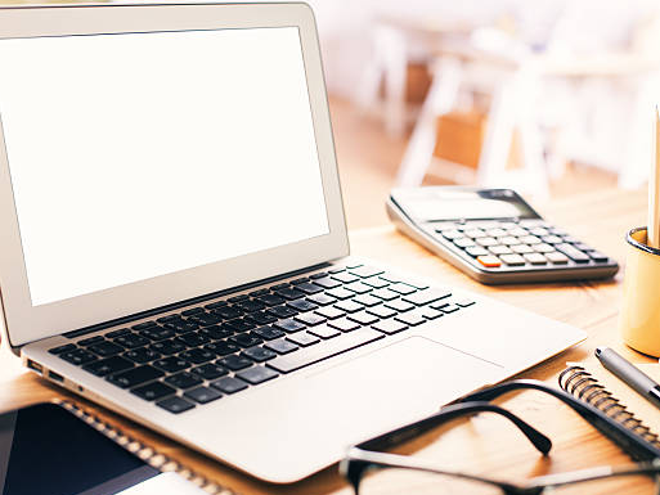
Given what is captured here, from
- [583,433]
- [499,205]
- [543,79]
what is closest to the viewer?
[583,433]

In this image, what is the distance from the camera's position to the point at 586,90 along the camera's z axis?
4406 millimetres

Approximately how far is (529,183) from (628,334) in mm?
3140

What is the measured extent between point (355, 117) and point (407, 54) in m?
0.58

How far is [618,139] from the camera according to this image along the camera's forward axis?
4295 mm

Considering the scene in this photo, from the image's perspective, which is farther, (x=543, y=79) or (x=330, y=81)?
(x=330, y=81)

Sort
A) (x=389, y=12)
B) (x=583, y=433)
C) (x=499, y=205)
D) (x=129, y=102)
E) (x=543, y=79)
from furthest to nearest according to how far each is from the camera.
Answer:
(x=389, y=12) > (x=543, y=79) > (x=499, y=205) > (x=129, y=102) > (x=583, y=433)

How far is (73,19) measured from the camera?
2.09 feet

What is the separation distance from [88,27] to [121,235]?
0.17 meters

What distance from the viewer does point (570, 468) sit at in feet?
1.68

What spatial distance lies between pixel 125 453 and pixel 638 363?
0.44 m

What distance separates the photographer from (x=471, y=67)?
4455 mm

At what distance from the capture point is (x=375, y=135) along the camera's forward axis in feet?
16.3

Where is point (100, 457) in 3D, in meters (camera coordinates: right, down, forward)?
(-0.19, 0.18, 0.66)

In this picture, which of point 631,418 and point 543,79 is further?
point 543,79

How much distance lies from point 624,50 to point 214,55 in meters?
4.04

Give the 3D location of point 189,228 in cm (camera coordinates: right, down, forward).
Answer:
(-13, -2, 71)

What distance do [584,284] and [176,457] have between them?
533 millimetres

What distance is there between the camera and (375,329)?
2.17 ft

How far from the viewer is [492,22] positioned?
16.4ft

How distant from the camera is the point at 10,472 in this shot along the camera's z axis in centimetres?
64

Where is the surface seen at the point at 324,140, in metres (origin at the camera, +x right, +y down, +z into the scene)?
(-0.01, -0.11, 0.83)

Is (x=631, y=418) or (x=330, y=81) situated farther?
(x=330, y=81)
